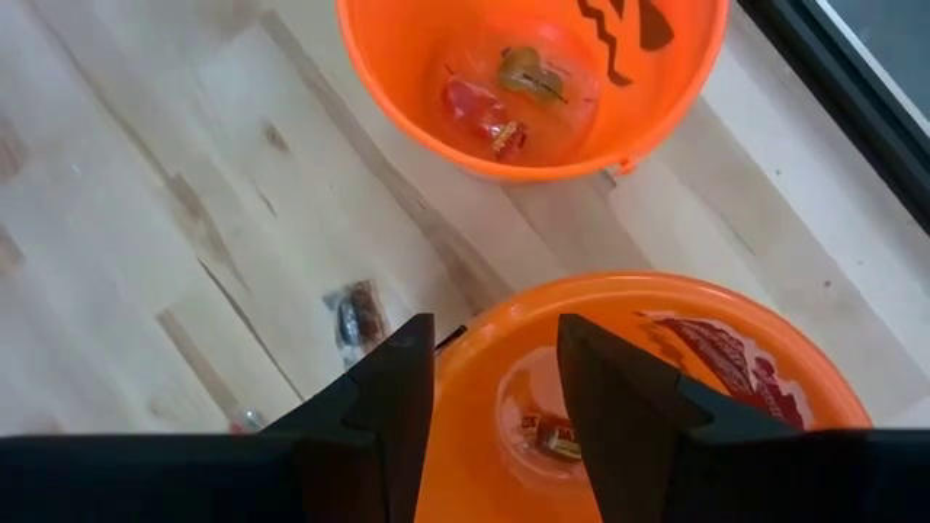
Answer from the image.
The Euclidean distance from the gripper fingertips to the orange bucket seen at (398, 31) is 18.2 centimeters.
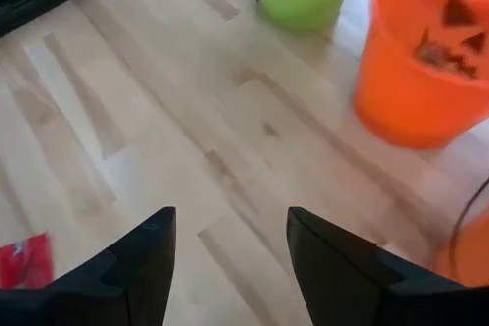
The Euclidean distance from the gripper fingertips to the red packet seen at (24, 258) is 29.0 centimeters.
